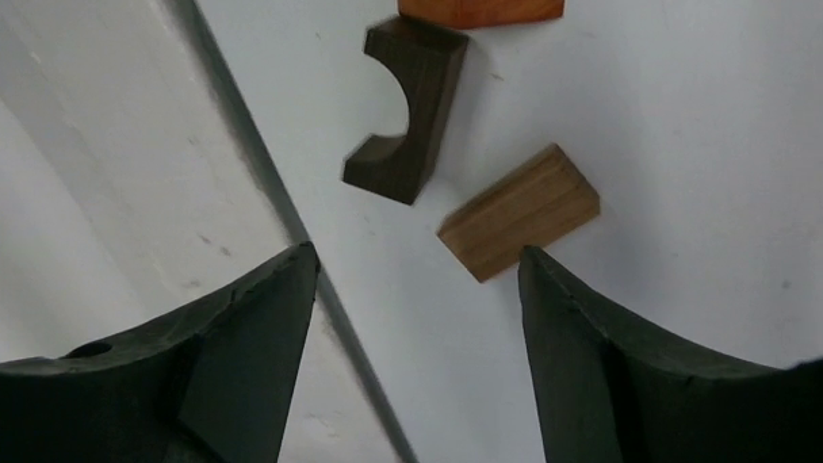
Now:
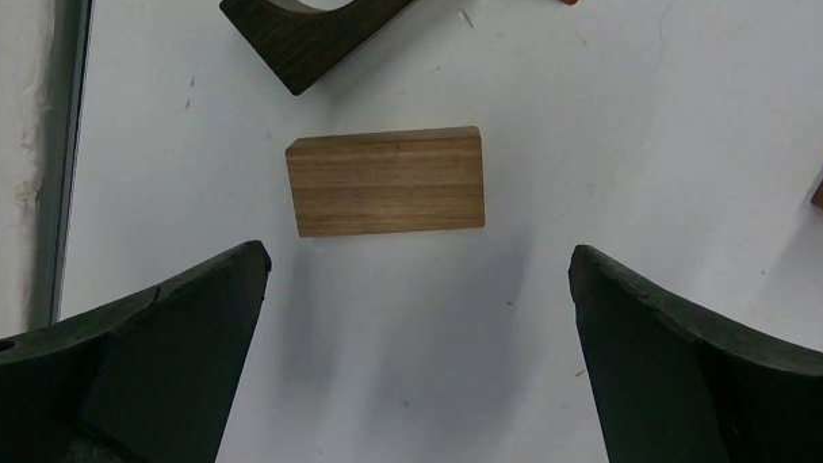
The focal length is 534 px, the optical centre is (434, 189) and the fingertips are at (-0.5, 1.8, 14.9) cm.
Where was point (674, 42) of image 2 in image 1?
out of view
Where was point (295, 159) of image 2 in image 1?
[446, 235]
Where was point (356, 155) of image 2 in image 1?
[480, 213]
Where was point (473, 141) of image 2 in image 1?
[551, 160]
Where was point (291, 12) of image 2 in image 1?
[378, 160]
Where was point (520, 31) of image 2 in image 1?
[538, 60]
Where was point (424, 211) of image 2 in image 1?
[549, 225]
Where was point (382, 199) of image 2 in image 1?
[516, 232]
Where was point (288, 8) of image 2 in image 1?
[376, 158]
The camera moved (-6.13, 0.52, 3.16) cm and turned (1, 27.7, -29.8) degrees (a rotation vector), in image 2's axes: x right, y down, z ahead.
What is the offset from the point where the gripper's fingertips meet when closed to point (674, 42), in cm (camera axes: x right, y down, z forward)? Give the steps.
Match in image 1: out of view, so can't triangulate
Depth ≈ 16.0 cm
Right of the camera = (x - centre x) · depth / focal length = (674 - 434) · 16.0 / 534 = 7.2 cm
Down from the camera = (y - centre y) · depth / focal length = (42 - 189) · 16.0 / 534 = -4.4 cm
Offset = (right, down, depth) - fingertips = (7.2, -4.4, 16.0) - (-0.5, 1.8, 14.9) = (7.7, -6.2, 1.1) cm
Would closing now pinch that exact spot? no
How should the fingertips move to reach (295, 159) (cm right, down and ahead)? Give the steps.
Match in image 1: (446, 235)
Lens distortion: small
With the camera's turn undone = (446, 235) rotated by (-1, -27.7, 29.8) degrees = (150, 178)
Shift in x = 150 - 295 = -145 px
Pixels from centre = 150 - 434 = -284 px
Depth = (focal length · move right - pixels from centre · move ahead) / shift = (534 · (-6.13) - (-284) · 3.16) / (-145) = (-3273.42 - (-897.44)) / (-145) = -2375.98 / (-145) = 16.4 cm
Right of the camera = (x - centre x) · depth / focal length = (295 - 434) · 16.4 / 534 = -4.3 cm
Down from the camera = (y - centre y) · depth / focal length = (159 - 189) · 16.4 / 534 = -0.9 cm
Offset = (right, down, depth) - fingertips = (-4.3, -0.9, 16.4) - (-0.5, 1.8, 14.9) = (-3.8, -2.7, 1.5) cm
Would closing now pinch that exact spot? no
